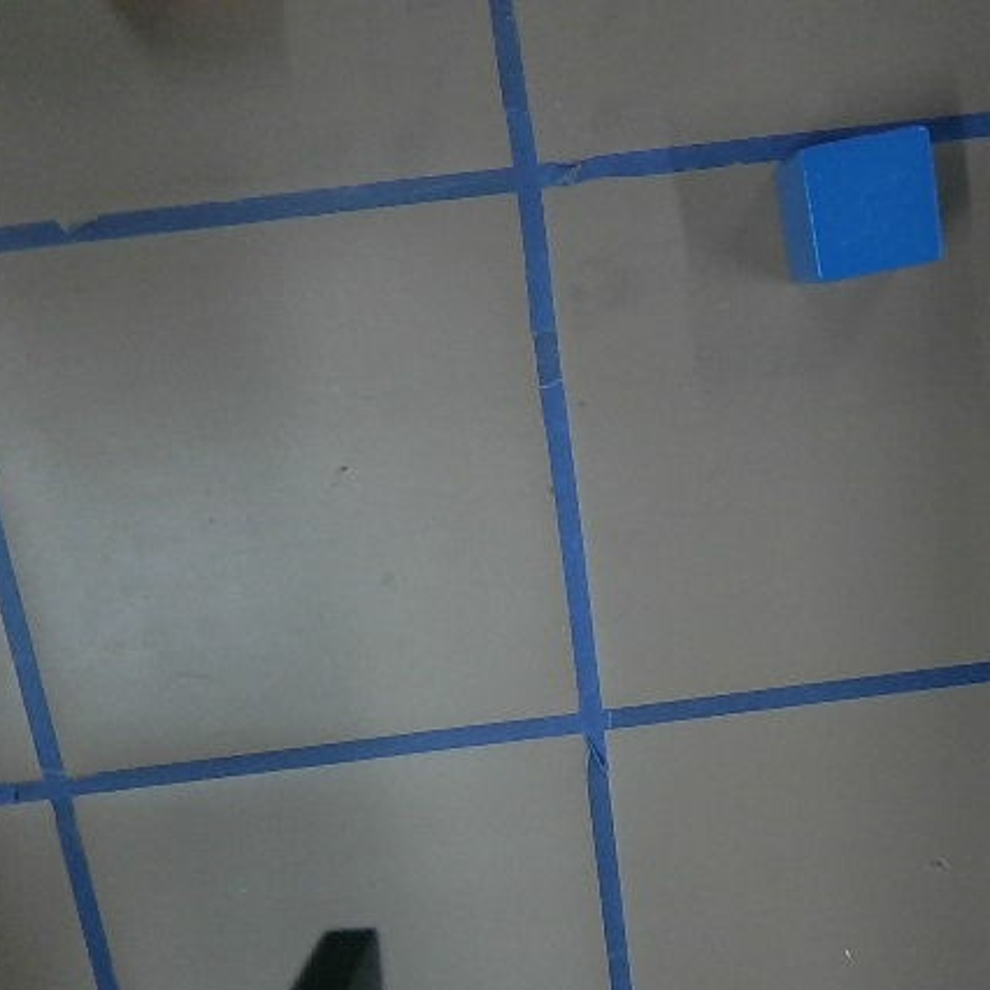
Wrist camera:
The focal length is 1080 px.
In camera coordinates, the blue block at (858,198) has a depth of 40 cm.
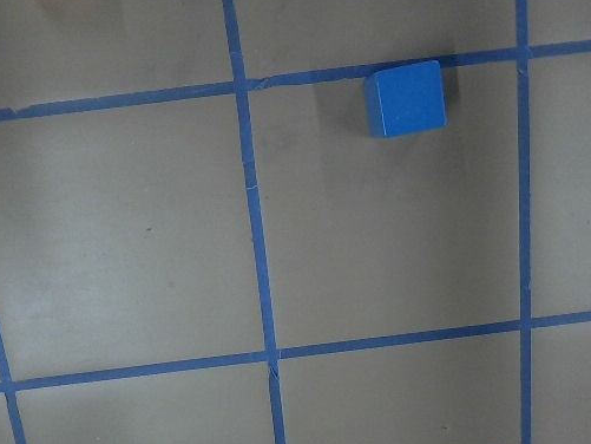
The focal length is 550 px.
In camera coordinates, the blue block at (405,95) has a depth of 41 cm.
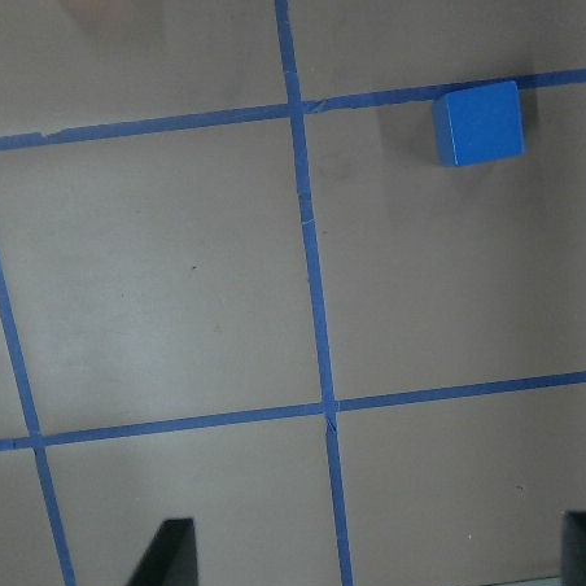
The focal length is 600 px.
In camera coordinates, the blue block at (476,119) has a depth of 41 cm.
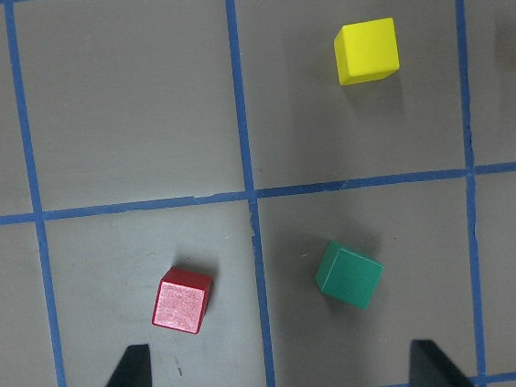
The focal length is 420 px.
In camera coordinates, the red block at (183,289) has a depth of 43 cm.
